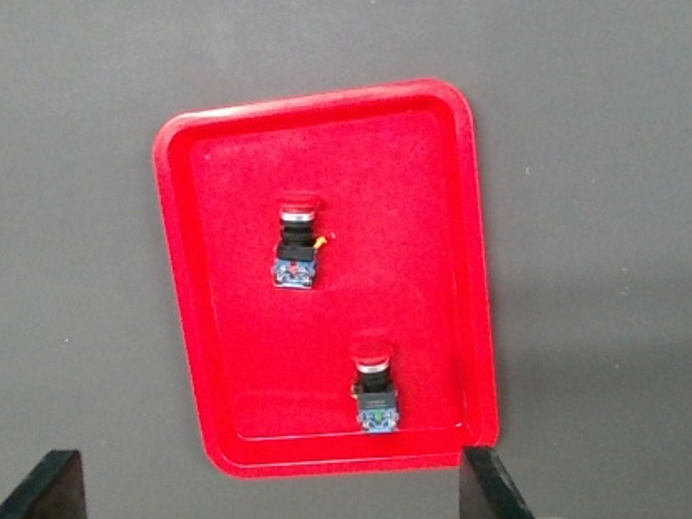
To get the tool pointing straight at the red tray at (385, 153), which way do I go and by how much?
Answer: Right: 69 millimetres / up: 108 millimetres
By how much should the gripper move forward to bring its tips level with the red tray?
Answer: Roughly 389 millimetres
